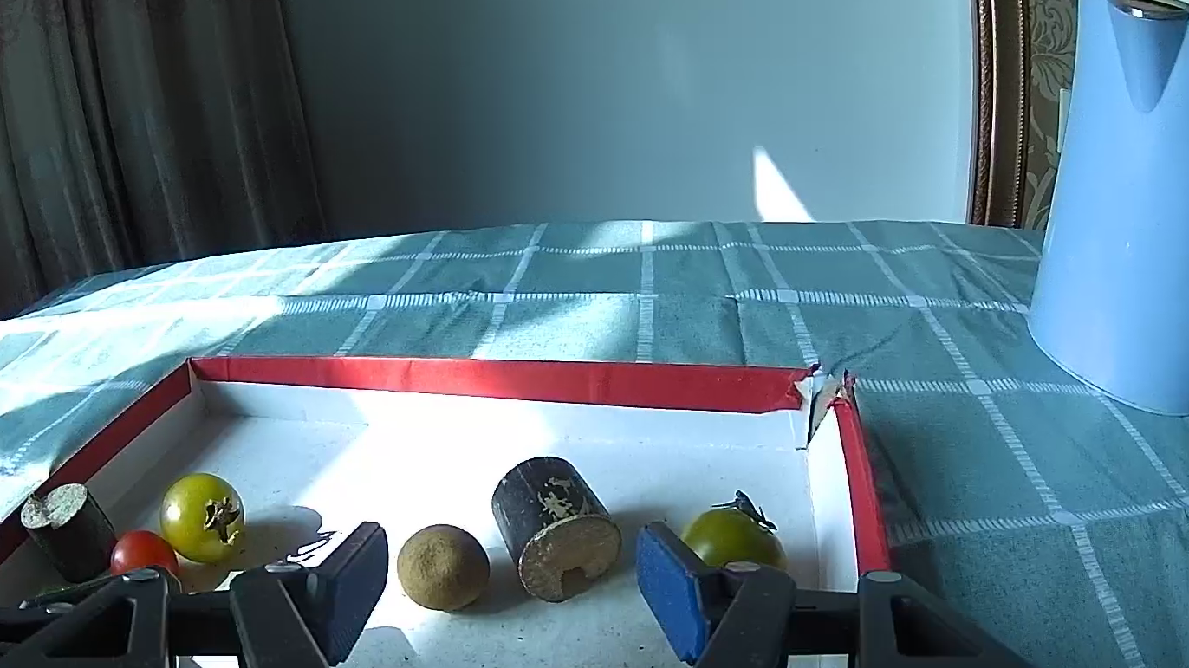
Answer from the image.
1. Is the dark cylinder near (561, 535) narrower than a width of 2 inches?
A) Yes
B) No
A)
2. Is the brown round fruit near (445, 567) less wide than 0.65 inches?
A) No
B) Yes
A)
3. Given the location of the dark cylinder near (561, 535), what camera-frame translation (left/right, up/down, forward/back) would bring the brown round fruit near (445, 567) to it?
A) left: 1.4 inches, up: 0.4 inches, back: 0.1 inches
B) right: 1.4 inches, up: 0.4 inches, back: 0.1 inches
B)
